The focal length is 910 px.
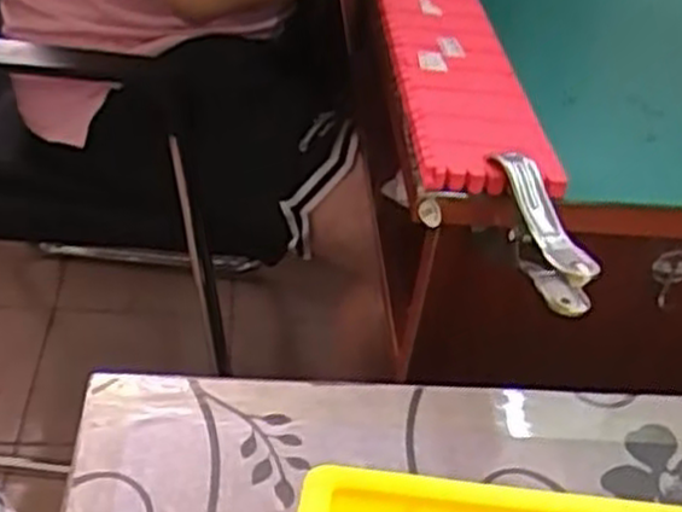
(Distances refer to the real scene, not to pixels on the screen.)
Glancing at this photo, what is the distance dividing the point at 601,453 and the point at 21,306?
4.258 ft

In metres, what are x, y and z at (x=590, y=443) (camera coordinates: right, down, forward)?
(0.131, 0.099, 0.482)

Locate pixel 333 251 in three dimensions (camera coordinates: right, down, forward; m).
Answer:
(-0.008, -0.004, 0.931)

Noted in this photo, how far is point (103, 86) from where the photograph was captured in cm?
92.4

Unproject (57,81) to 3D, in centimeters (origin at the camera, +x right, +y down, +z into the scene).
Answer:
(-29.7, -18.3, 94.4)

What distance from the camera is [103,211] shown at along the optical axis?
109.2 cm

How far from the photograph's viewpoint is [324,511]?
0.352 meters

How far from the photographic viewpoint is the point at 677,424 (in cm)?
49.4

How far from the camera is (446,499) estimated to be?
1.156 feet

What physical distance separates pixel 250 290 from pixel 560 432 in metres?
1.272

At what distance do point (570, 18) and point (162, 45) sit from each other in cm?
42.1

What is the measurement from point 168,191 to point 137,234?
10.7 centimetres

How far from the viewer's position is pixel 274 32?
1008mm

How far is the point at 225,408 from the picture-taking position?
1.555 ft

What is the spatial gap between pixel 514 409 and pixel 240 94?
1.785 feet

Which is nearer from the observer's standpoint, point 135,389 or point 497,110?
point 135,389

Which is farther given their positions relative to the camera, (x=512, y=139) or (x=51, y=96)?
(x=51, y=96)

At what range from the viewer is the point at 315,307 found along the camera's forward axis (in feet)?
5.476

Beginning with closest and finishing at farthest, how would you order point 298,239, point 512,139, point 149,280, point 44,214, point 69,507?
point 69,507 → point 512,139 → point 298,239 → point 44,214 → point 149,280

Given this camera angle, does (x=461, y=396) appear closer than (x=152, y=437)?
No

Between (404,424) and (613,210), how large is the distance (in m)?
0.190

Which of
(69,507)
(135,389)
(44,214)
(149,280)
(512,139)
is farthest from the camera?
(149,280)

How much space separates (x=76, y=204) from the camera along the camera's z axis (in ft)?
3.553
